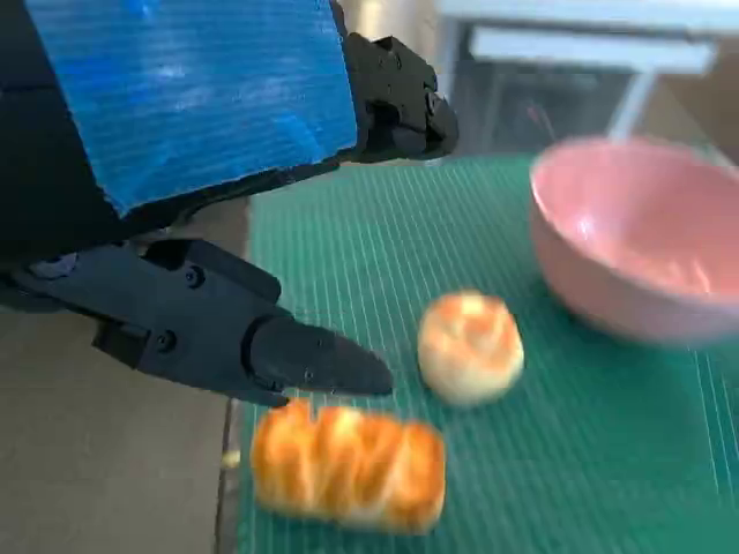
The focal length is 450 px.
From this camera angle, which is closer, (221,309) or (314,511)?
(221,309)

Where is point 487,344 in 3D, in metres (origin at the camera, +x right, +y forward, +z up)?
(0.082, 0.310, -0.044)

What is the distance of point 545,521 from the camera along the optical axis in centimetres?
26.9

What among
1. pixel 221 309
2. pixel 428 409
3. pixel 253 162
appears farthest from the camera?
pixel 428 409

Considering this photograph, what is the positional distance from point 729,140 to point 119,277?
259.3cm

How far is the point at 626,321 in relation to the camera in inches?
12.51

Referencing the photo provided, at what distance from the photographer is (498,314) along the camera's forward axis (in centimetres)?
32.5

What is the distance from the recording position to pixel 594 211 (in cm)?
42.7

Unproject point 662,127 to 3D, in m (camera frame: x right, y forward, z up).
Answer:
(1.330, 2.028, 0.691)

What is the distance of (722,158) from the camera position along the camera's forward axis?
580 mm

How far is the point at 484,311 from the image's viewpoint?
12.77 inches

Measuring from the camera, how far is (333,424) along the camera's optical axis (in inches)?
10.22

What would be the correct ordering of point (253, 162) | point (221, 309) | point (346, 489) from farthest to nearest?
point (346, 489), point (221, 309), point (253, 162)

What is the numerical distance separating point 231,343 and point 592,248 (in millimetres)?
420

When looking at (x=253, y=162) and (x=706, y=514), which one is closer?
(x=253, y=162)

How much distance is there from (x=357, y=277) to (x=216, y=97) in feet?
1.152

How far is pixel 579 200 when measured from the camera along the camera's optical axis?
0.417 meters

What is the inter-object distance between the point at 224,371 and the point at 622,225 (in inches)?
17.39

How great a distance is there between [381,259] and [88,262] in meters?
0.361

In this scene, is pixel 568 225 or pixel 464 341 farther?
pixel 568 225

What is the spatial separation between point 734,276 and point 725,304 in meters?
0.124

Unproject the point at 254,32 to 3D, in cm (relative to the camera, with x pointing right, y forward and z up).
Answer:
(-1.5, 6.0, 3.3)

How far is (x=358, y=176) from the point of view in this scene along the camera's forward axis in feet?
1.717
